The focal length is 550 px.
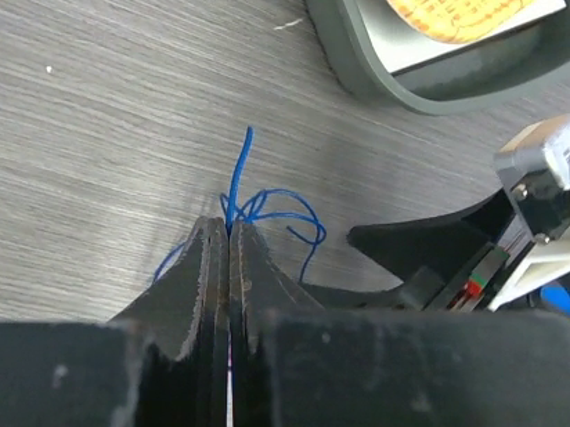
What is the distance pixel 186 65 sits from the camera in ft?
1.05

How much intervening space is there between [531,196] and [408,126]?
19.7 cm

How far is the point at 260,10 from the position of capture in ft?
1.14

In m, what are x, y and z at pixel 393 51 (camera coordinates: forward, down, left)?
(0.347, -0.103, -0.069)

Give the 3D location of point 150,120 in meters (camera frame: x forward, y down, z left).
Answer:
(0.310, -0.054, 0.079)

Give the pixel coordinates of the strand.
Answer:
(238, 170)

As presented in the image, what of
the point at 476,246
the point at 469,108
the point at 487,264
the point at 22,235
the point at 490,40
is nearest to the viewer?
the point at 487,264

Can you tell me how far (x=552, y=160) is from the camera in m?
0.20

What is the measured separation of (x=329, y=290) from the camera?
11.44 inches

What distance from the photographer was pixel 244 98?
1.115 ft

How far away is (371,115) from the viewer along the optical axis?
1.268ft

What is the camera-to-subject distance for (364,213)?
0.38 metres

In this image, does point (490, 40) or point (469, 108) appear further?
point (490, 40)

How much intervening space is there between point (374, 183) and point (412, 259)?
67mm

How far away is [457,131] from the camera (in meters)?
0.42

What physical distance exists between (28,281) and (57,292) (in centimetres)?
1.6

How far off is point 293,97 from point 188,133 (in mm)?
78

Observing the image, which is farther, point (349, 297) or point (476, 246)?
point (476, 246)
